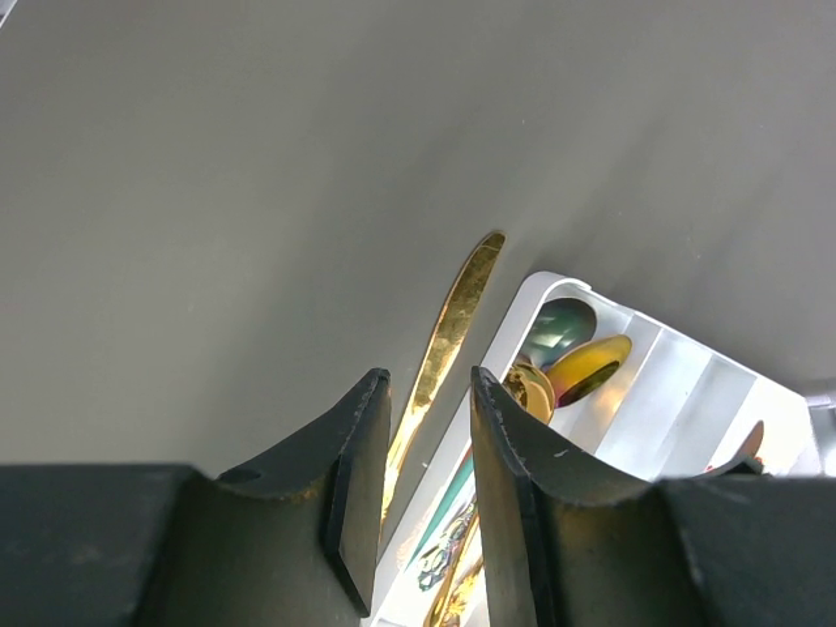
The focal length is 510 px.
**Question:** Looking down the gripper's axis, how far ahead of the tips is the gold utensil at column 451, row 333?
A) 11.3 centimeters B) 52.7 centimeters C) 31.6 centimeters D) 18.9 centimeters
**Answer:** A) 11.3 centimeters

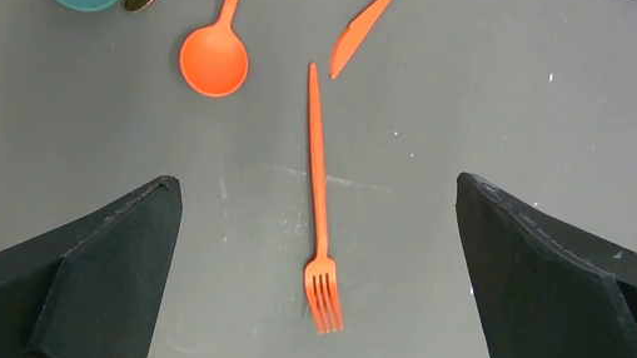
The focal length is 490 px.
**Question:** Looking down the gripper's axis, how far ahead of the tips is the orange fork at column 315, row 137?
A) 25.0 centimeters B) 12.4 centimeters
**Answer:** B) 12.4 centimeters

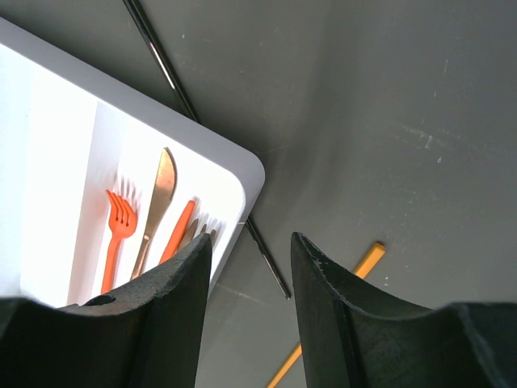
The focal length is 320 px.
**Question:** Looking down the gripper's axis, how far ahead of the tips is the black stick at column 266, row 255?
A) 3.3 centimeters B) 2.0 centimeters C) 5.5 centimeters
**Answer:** A) 3.3 centimeters

